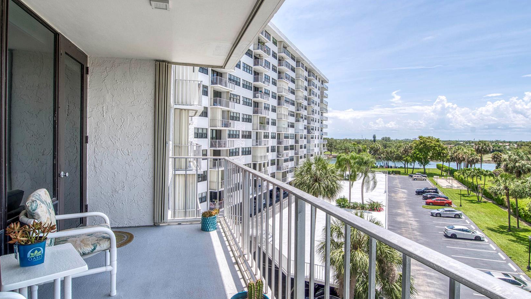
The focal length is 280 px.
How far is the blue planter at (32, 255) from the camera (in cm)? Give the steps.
Edges: (15, 255), (45, 251)
Real size ≈ 20.8 cm
Size in the image = √((45 - 15)² + (255 - 251)²) = 30 px
Depth = focal length · real size / size in the image = 280 · 20.8 / 30 = 194.1 cm
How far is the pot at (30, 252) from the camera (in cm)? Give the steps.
Edges: (15, 255), (45, 251)
Real size ≈ 20.8 cm
Size in the image = √((45 - 15)² + (255 - 251)²) = 30 px
Depth = focal length · real size / size in the image = 280 · 20.8 / 30 = 194.1 cm
